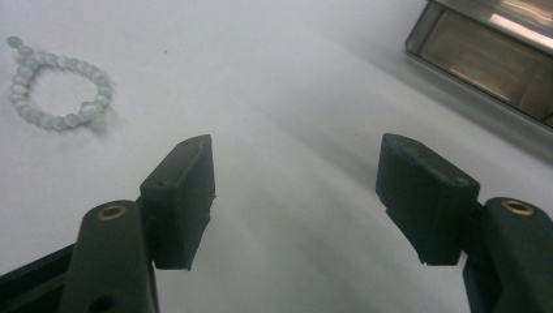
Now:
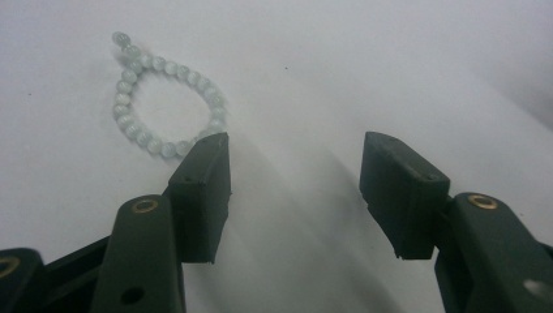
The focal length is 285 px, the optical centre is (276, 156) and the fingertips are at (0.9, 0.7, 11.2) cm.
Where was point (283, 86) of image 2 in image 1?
[162, 65]
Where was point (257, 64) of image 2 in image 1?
[141, 51]
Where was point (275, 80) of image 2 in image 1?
[156, 61]
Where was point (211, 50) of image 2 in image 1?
[101, 44]
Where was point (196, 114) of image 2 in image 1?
[86, 94]
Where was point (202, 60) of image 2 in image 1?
[94, 54]
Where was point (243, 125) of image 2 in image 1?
[127, 99]
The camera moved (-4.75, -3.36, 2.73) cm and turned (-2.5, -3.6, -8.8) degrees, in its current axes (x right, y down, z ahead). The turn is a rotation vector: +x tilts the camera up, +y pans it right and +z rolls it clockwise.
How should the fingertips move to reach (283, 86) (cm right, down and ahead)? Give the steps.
In image 1: (162, 65)
Lens distortion: small
Corrected for the turn = (162, 65) rotated by (2.5, 3.6, 8.8) degrees = (197, 38)
Parallax in x = 197 − 283 = -86 px
Pixels from centre = 197 − 276 = -79 px
Depth = (focal length × move right − pixels from centre × move ahead) ÷ parallax = (285 × (-4.75) − (-79) × 2.73) ÷ (-86) = (-1353.75 − (-215.67)) ÷ (-86) = -1138.08 ÷ (-86) = 13.2 cm
Right of the camera = (x − centre x) × depth ÷ focal length = (283 − 276) × 13.2 ÷ 285 = 0.3 cm
Down from the camera = (y − centre y) × depth ÷ focal length = (86 − 156) × 13.2 ÷ 285 = -3.2 cm
From the fingertips = (right, down, depth) − fingertips = (0.3, -3.2, 13.2) − (0.9, 0.7, 11.2) = (-0.6, -3.9, 2.0) cm
Between the fingers? no
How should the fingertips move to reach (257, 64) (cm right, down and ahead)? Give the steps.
In image 1: (141, 51)
Lens distortion: small
Corrected for the turn = (141, 51) rotated by (2.5, 3.6, 8.8) degrees = (178, 22)
Parallax in x = 178 − 257 = -79 px
Pixels from centre = 178 − 276 = -98 px
Depth = (focal length × move right − pixels from centre × move ahead) ÷ parallax = (285 × (-4.75) − (-98) × 2.73) ÷ (-79) = (-1353.75 − (-267.54)) ÷ (-79) = -1086.21 ÷ (-79) = 13.7 cm
Right of the camera = (x − centre x) × depth ÷ focal length = (257 − 276) × 13.7 ÷ 285 = -0.9 cm
Down from the camera = (y − centre y) × depth ÷ focal length = (64 − 156) × 13.7 ÷ 285 = -4.4 cm
From the fingertips = (right, down, depth) − fingertips = (-0.9, -4.4, 13.7) − (0.9, 0.7, 11.2) = (-1.8, -5.1, 2.5) cm
Between the fingers? no
